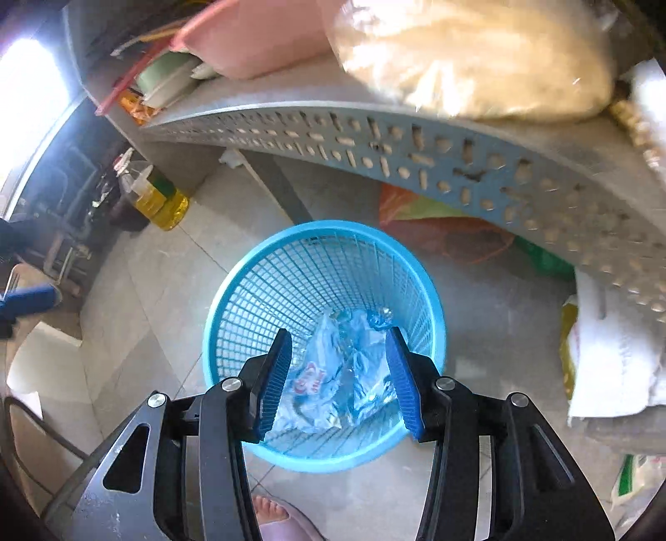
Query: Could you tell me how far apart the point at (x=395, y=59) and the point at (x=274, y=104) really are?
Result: Approximately 0.074 m.
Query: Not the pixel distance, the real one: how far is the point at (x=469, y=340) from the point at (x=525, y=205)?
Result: Straight line: 0.323 m.
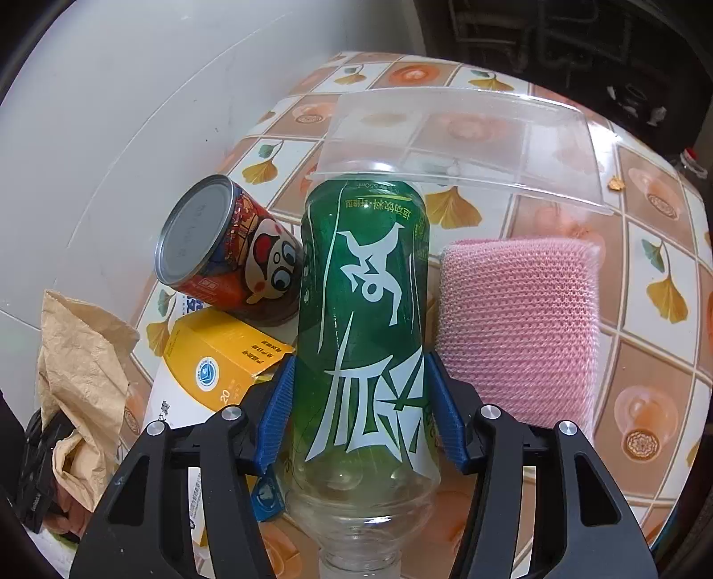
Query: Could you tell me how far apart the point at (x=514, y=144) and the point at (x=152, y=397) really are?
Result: Approximately 0.313 m.
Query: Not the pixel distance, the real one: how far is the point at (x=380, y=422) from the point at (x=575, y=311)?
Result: Straight line: 0.102 m.
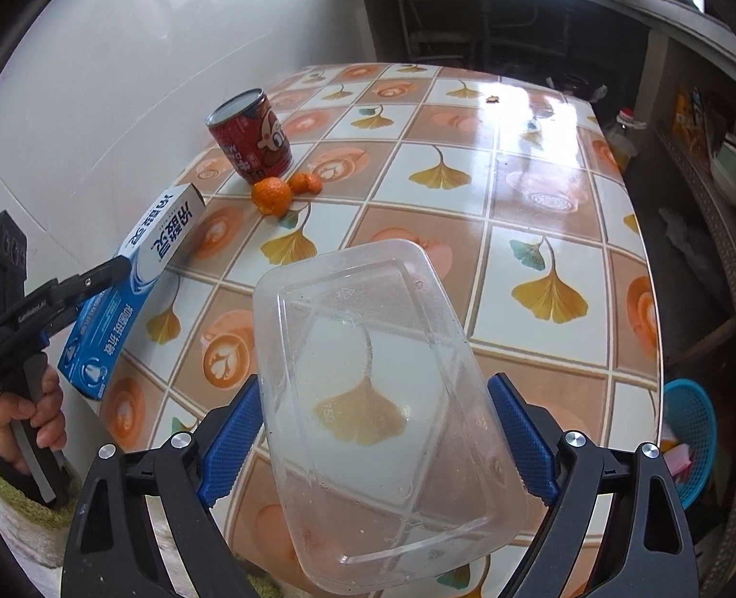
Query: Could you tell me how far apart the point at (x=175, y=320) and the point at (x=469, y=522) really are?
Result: Approximately 0.252 m.
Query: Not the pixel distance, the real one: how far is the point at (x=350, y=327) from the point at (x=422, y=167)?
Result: Straight line: 0.188 m.
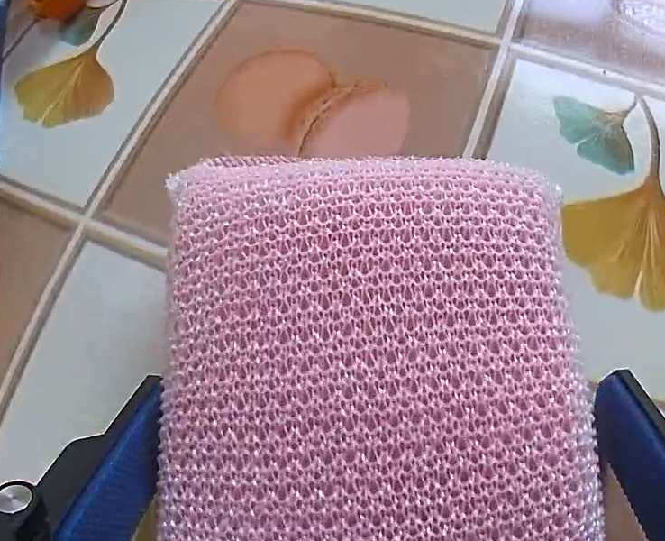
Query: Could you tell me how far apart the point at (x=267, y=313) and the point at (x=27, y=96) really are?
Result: Approximately 0.154 m.
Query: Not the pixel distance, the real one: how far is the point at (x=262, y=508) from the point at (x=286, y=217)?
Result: Straight line: 0.055 m.
